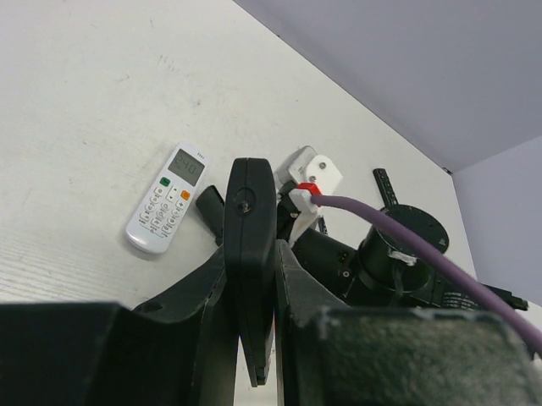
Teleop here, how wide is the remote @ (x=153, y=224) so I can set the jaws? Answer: About 4.4 centimeters.
